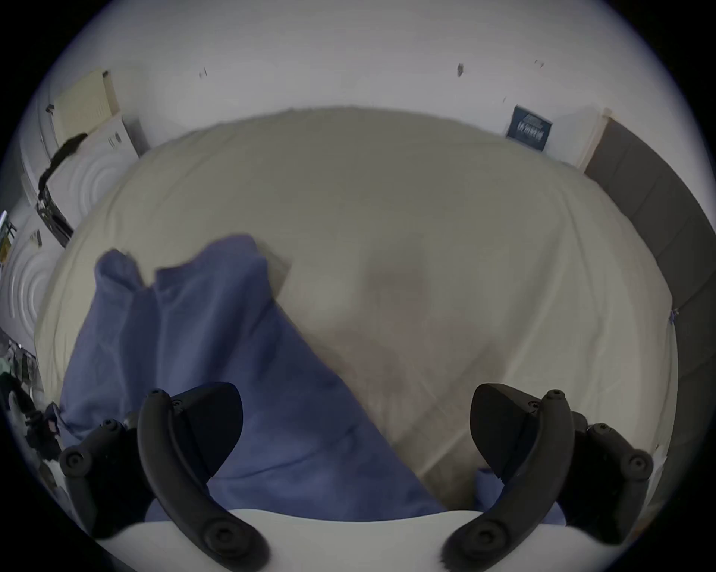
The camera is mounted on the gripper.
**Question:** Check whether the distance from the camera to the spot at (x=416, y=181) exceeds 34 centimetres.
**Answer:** no

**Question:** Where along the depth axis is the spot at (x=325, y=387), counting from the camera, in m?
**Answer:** roughly 0.11 metres

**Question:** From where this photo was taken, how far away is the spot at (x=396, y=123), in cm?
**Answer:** roughly 32 centimetres

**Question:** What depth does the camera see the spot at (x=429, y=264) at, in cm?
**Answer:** roughly 15 centimetres

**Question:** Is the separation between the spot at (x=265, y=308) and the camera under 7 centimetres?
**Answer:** no

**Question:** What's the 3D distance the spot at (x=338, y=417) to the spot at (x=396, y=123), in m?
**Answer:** roughly 0.45 metres

